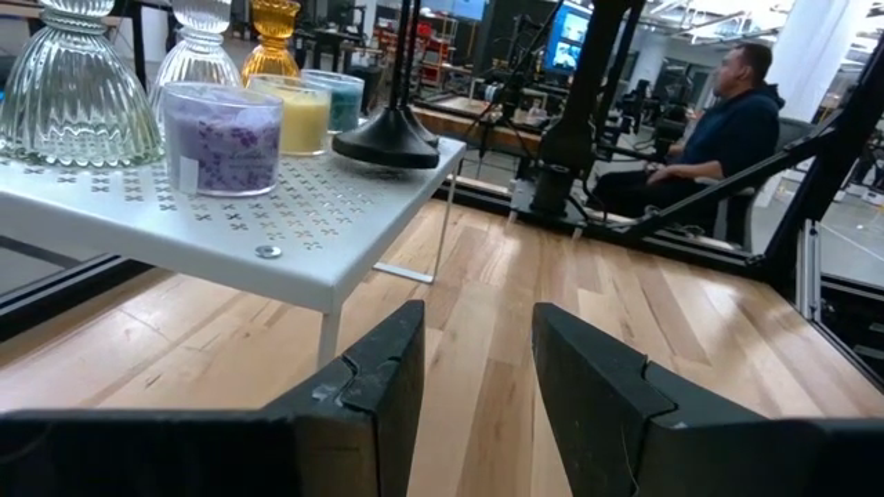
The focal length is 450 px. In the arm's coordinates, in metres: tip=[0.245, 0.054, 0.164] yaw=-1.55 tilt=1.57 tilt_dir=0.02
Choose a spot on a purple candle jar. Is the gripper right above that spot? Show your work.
Purple candle jar: pixel (223, 119)
Spot straight below the gripper: below the picture
Error right in the picture ≈ -0.120 m
Error up in the picture ≈ 0.119 m
Picture right, in the arm's axes = (cos(yaw), sin(yaw)) = (cos(-1.55), sin(-1.55)) = (0.021, -1.000)
Picture up, in the arm's axes = (-sin(yaw), cos(yaw)) = (1.000, 0.021)
Move = error right × picture right + error up × picture up = -0.120 × (0.021, -1.000) + 0.119 × (1.000, 0.021) = (0.116, 0.122) m
Target = tip + move = (0.245, 0.054) + (0.116, 0.122) = (0.361, 0.176) m
Length of the move = √(0.116² + 0.122²) = 0.168 m
Lined up (within 0.02 m)? 0.168 ≥ 0.02, so no
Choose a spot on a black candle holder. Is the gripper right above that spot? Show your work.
Black candle holder: pixel (384, 144)
Spot straight below the gripper: below the picture
Error right in the picture ≈ -0.054 m
Error up in the picture ≈ 0.208 m
Picture right, in the arm's axes = (cos(yaw), sin(yaw)) = (cos(-1.55), sin(-1.55)) = (0.021, -1.000)
Picture up, in the arm's axes = (-sin(yaw), cos(yaw)) = (1.000, 0.021)
Move = error right × picture right + error up × picture up = -0.054 × (0.021, -1.000) + 0.208 × (1.000, 0.021) = (0.207, 0.058) m
Target = tip + move = (0.245, 0.054) + (0.207, 0.058) = (0.452, 0.112) m
Length of the move = √(0.207² + 0.058²) = 0.215 m
Lined up (within 0.02 m)? 0.215 ≥ 0.02, so no
